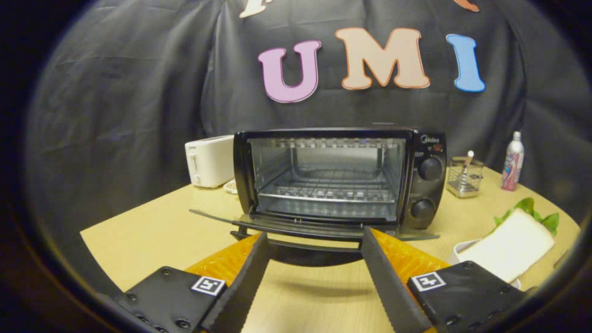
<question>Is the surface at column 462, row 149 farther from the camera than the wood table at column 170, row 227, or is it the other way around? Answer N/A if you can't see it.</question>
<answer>The surface at column 462, row 149.</answer>
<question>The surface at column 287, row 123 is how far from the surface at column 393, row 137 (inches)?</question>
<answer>Approx. 25.7 inches.</answer>
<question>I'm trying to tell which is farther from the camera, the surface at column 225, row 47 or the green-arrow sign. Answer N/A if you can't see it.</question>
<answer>N/A</answer>
